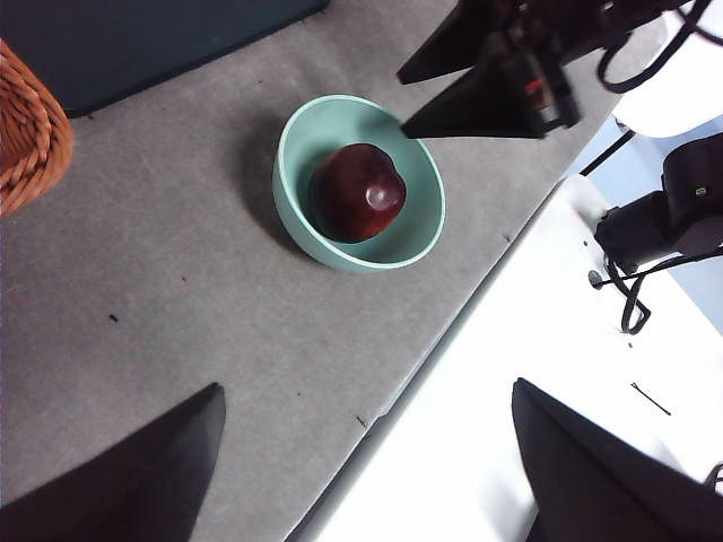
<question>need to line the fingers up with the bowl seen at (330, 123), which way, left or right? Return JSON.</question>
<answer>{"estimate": "left"}</answer>
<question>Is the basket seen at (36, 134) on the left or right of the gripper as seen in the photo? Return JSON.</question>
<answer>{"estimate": "left"}</answer>
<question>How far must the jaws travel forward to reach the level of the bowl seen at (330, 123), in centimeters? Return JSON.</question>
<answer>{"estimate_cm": 25.9}</answer>
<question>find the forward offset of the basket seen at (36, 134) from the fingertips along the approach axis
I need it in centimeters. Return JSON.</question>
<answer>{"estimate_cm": 13.1}</answer>
